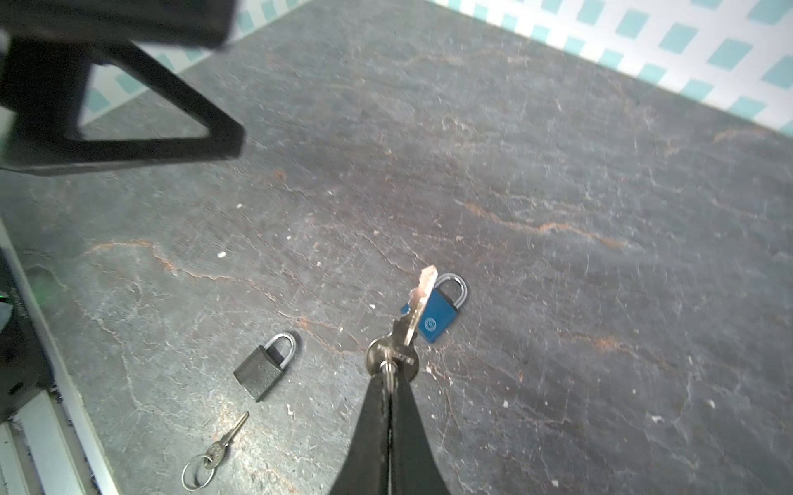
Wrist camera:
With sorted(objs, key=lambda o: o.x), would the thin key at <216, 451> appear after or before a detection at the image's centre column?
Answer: before
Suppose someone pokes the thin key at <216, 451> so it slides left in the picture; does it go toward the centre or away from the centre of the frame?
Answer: away from the centre
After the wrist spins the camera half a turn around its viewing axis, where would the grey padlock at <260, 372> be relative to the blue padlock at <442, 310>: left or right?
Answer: right
